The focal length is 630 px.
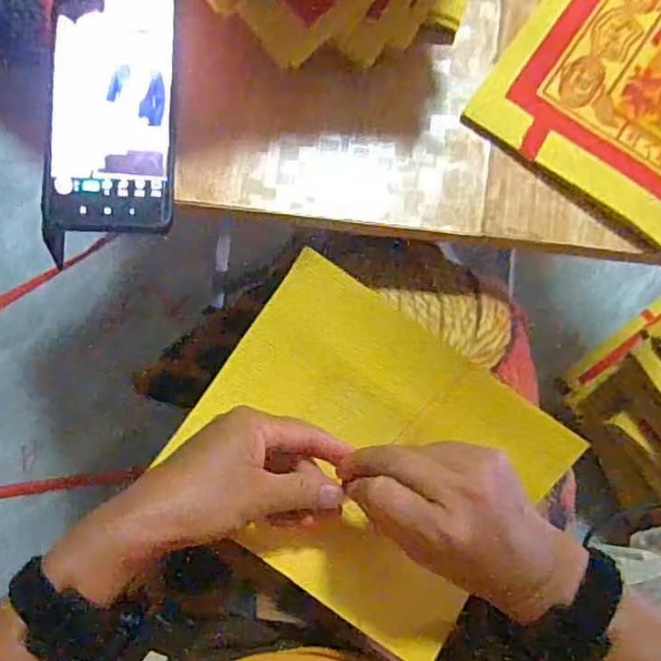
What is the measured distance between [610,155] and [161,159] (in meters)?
0.28

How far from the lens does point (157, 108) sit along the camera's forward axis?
405mm

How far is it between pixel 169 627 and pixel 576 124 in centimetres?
40.6

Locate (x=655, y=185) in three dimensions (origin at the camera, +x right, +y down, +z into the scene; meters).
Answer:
(0.198, -0.082, 0.441)

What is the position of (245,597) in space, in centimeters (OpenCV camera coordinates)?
(-5.7, 17.8, 38.6)

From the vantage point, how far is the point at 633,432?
2.659ft

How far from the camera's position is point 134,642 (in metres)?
0.34

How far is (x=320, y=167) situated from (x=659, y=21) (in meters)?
0.23

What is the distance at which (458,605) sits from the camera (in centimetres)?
38.7

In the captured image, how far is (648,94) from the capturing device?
0.46 meters

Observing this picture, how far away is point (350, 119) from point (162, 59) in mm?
120

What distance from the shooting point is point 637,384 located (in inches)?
31.81

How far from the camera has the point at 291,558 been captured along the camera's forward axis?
1.258 ft

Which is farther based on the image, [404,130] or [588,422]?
[588,422]

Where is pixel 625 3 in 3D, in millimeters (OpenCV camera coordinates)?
(178, -194, 459)

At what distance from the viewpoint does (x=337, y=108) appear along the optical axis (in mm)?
432

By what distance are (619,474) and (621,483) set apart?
0.01m

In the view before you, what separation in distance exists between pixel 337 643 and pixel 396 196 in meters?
0.30

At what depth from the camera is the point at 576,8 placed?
0.45 metres
